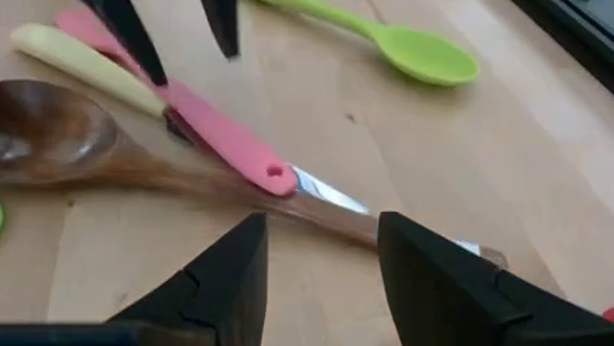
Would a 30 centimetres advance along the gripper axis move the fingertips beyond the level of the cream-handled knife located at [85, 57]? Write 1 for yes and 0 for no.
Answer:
1
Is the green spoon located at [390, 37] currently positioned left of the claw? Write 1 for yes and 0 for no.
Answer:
0
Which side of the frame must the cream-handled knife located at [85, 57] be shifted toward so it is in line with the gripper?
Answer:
Right
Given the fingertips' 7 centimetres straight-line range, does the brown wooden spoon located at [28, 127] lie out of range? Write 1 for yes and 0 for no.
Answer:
1
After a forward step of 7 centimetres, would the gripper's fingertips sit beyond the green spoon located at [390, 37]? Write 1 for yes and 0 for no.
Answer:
0
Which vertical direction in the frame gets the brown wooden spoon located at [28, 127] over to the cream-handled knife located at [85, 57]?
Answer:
Up
